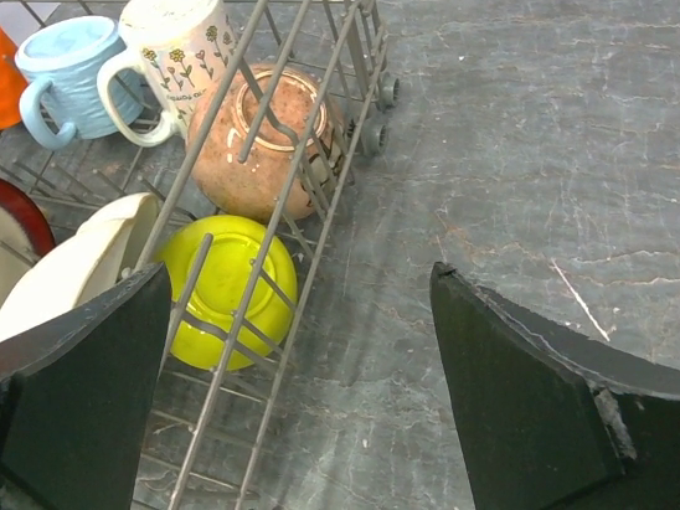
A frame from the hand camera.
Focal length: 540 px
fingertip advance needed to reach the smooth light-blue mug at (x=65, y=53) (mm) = 331
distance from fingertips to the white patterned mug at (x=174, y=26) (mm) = 317
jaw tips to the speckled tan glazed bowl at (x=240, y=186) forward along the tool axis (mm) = 175
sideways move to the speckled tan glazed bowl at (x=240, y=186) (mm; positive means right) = -45
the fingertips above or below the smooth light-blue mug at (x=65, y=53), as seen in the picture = below
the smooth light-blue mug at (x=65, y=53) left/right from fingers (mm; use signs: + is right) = -213
